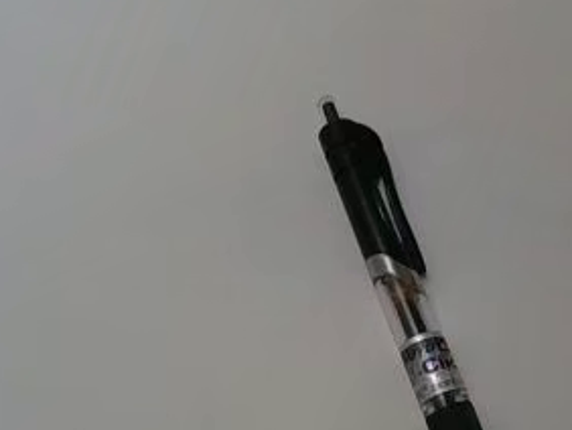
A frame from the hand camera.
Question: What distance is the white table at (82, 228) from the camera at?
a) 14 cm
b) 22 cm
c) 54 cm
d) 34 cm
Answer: b) 22 cm

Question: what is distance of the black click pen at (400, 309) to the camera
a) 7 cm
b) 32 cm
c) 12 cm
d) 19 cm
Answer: d) 19 cm

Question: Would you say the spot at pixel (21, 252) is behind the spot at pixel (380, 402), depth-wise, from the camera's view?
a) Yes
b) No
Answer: a) Yes

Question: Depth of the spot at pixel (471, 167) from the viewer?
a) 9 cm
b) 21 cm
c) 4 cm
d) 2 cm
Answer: b) 21 cm

